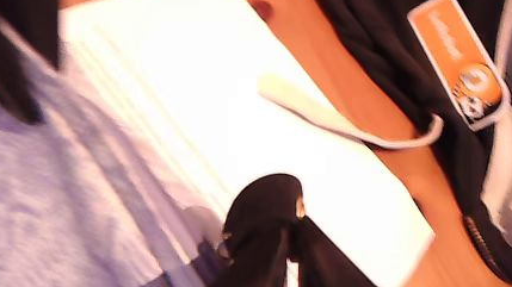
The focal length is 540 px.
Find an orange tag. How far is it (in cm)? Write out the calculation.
Location: (461, 63)
Edge pixels: (426, 1), (494, 121)
Span in pixels = sqrt((494 - 426)^2 + (121 - 1)^2) = 138 px
True span: about 10.4 cm
Distance = focal length * true span / span in pixels = 540 * 10.4 / 138 = 40.7 cm
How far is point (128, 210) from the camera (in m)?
0.231
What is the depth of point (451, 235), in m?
0.327
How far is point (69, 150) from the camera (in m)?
0.231
